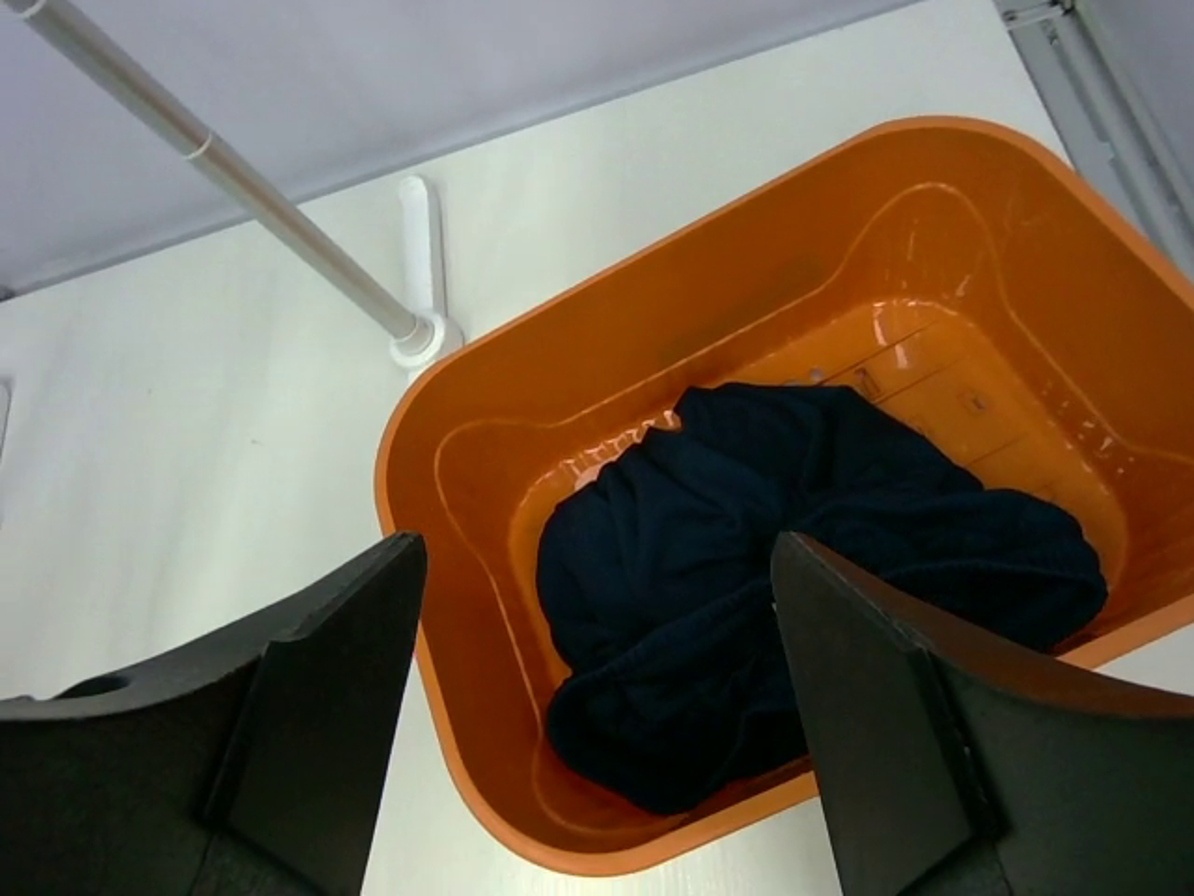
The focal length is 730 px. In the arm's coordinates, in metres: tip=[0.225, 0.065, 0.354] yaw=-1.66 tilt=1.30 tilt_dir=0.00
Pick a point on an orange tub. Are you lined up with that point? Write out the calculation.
Orange tub: at (935, 269)
Where the gripper would land if it went straight down: (754, 686)
Gap right in the picture ≈ 0.132 m
Gap up in the picture ≈ 0.251 m
Picture right, in the arm's axes = (cos(yaw), sin(yaw)) = (cos(-1.66), sin(-1.66)) = (-0.089, -0.996)
Picture up, in the arm's axes = (-sin(yaw), cos(yaw)) = (0.996, -0.089)
Move = gap right * picture right + gap up * picture up = 0.132 * (-0.089, -0.996) + 0.251 * (0.996, -0.089) = (0.238, -0.154) m
Goal = tip + move = (0.225, 0.065) + (0.238, -0.154) = (0.463, -0.089) m
Length of the move = sqrt(0.238^2 + (-0.154)^2) = 0.283 m
Lined up (within 0.02 m)? 0.283 >= 0.02, so no
